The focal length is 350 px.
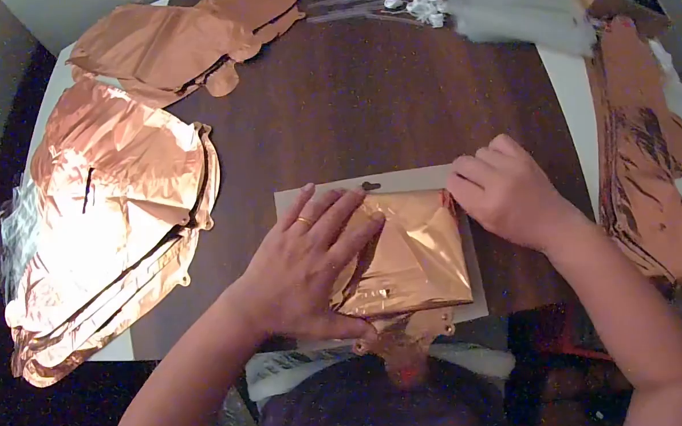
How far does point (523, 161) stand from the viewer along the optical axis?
0.28 metres

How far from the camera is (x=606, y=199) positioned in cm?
34.0

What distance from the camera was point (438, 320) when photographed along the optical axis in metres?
0.32

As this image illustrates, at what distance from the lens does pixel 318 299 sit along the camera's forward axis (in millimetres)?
301

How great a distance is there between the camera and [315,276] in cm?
30.1

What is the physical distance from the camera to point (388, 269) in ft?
1.07

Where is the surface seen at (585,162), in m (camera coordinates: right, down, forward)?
(0.296, -0.070, 0.354)

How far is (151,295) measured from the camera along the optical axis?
348 millimetres

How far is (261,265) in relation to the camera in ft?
1.00

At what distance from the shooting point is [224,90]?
41.4cm

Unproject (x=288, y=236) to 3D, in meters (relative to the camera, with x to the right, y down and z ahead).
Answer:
(-0.048, 0.021, 0.320)
